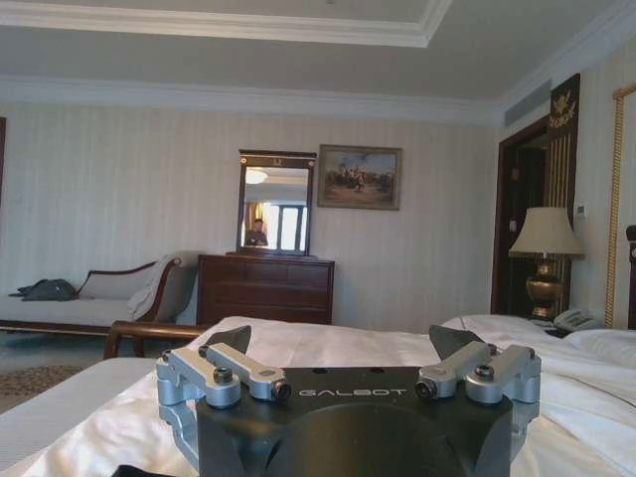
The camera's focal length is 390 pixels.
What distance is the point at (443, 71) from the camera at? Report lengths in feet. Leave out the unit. 10.2
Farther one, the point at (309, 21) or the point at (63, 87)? point at (63, 87)
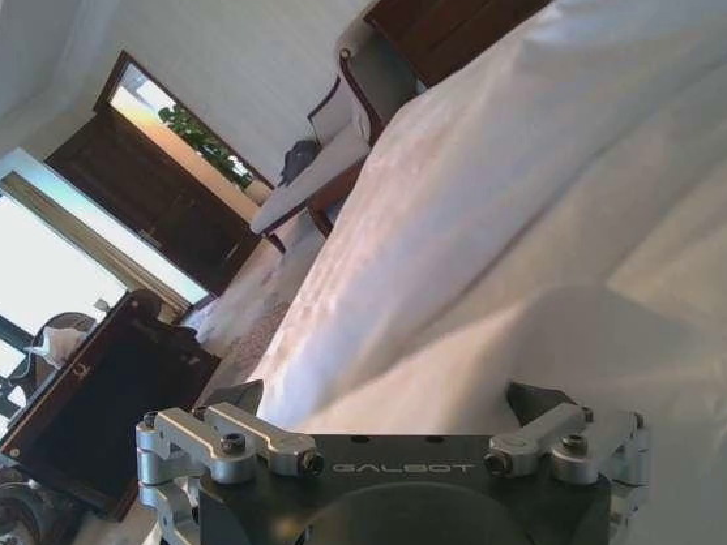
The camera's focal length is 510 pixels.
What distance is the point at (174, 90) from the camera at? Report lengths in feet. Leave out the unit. 13.8
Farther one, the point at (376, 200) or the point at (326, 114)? point at (326, 114)
